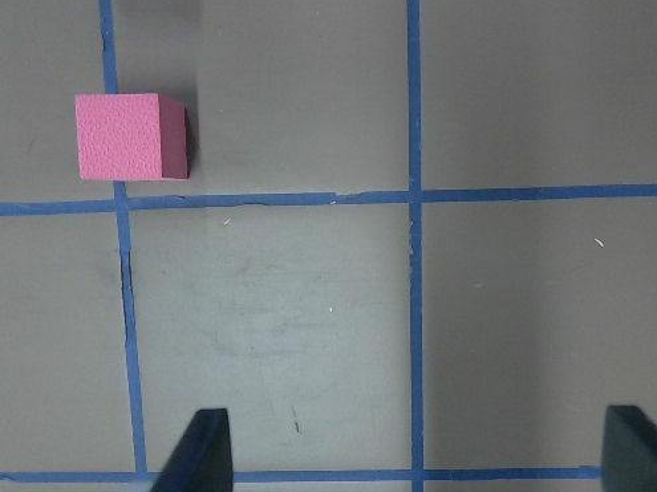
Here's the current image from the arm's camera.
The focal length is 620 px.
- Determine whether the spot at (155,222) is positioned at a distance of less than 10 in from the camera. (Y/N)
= N
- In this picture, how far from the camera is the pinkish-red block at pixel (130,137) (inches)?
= 18
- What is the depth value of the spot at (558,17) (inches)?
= 19
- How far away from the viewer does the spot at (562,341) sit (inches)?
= 20
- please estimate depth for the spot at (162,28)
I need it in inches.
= 20
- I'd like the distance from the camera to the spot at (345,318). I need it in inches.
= 20
